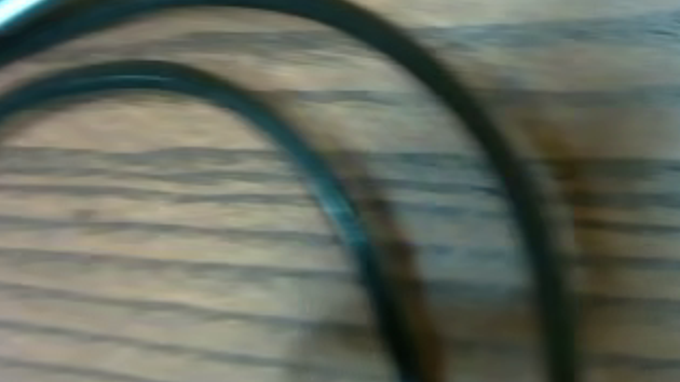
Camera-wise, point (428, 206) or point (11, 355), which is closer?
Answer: point (428, 206)
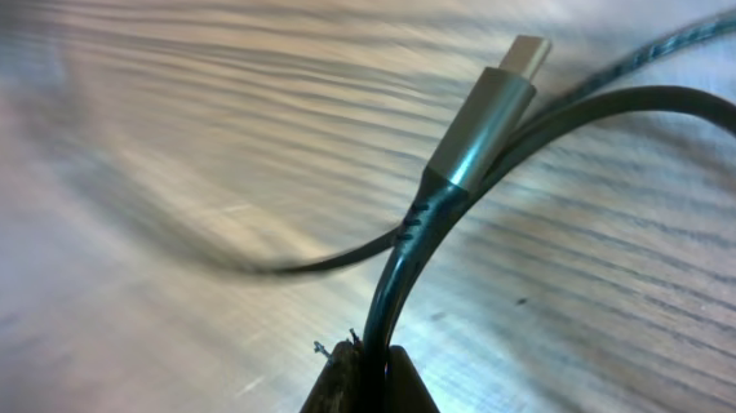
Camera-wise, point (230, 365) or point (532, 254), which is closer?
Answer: point (532, 254)
